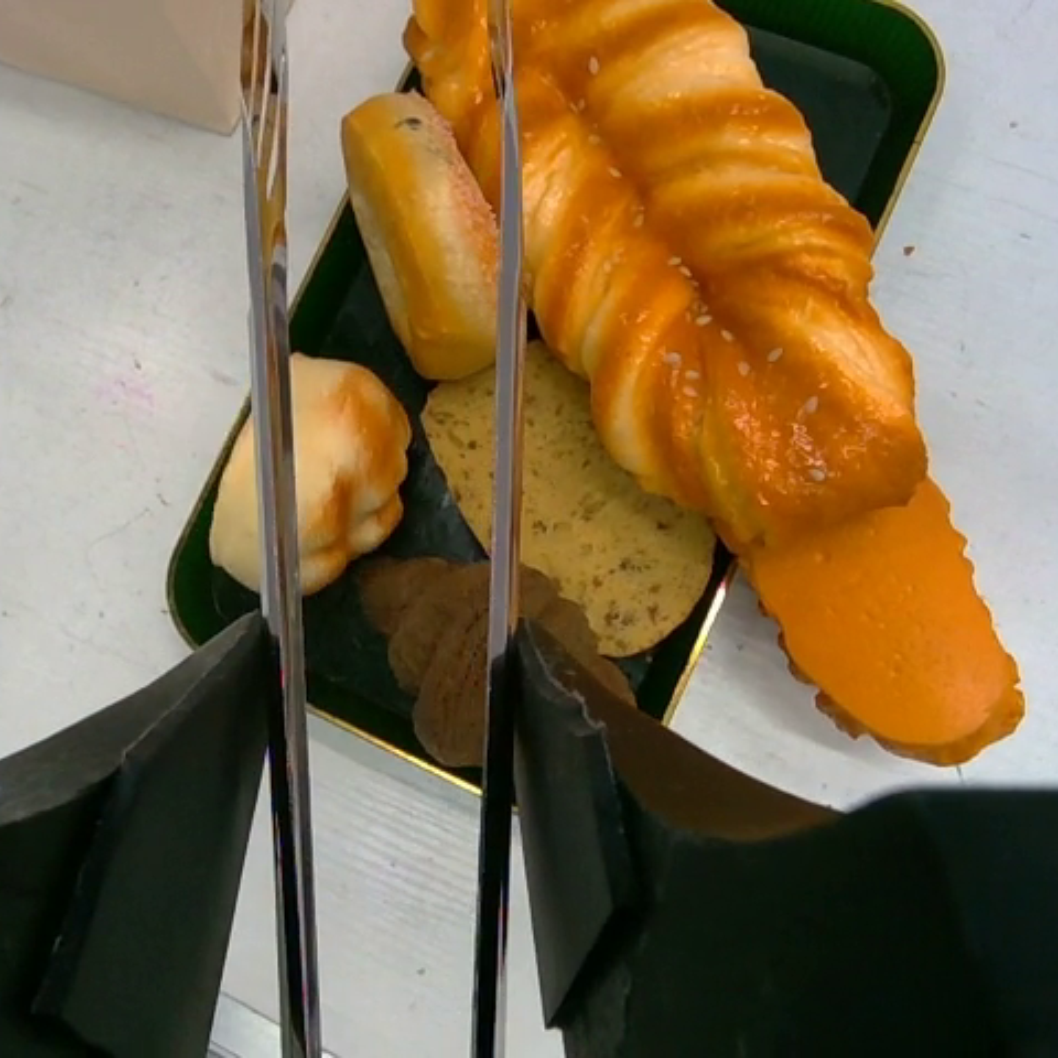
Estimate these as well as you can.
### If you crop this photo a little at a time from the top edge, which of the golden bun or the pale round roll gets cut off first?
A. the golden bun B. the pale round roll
A

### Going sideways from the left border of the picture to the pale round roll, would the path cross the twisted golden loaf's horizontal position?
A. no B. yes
A

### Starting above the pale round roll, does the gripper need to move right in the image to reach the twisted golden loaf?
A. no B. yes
B

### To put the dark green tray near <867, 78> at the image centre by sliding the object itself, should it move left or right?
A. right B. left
B

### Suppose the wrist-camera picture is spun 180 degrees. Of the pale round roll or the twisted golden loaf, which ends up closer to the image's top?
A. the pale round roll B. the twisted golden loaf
A

